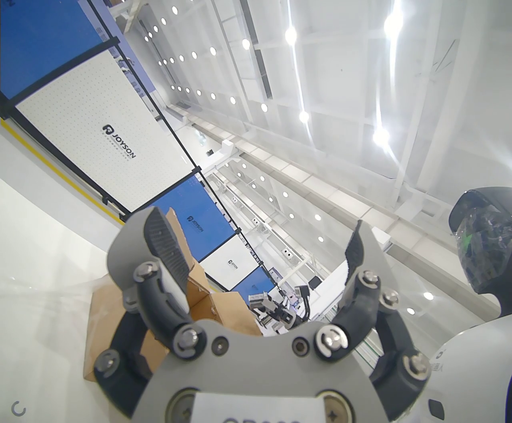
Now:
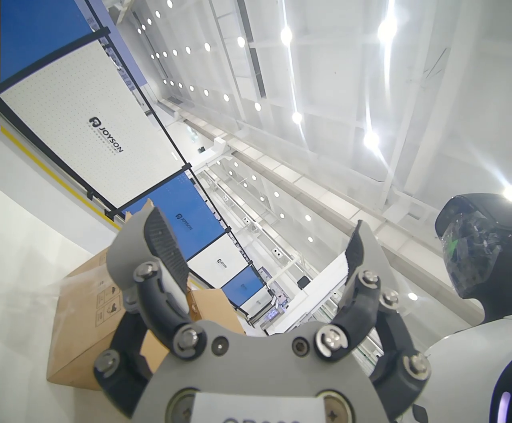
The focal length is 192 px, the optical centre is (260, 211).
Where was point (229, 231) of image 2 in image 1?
[239, 232]
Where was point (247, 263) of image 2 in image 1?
[257, 264]
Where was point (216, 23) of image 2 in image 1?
[221, 26]
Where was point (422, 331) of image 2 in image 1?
[438, 330]
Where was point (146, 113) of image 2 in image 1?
[156, 118]
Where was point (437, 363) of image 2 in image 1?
[450, 358]
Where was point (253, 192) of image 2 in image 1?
[262, 193]
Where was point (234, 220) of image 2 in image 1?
[244, 221]
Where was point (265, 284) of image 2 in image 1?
[276, 285]
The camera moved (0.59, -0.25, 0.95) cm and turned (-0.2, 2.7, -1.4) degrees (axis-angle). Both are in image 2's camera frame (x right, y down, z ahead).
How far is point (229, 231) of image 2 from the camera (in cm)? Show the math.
Same point in image 1: (239, 232)
Lens distortion: small
With the camera's turn undone = (239, 232) rotated by (0.2, -2.7, 1.4) degrees = (229, 231)
Disparity in x = 229 - 229 = 0 px, too small to triangulate
Estimated depth ~ 369.9 cm
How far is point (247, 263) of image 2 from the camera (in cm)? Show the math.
Same point in image 1: (257, 264)
Lens distortion: small
With the camera's turn undone = (257, 264) rotated by (0.2, -2.7, 1.4) degrees = (247, 263)
Disparity in x = 247 - 247 = 0 px, too small to triangulate
Estimated depth ~ 466.3 cm
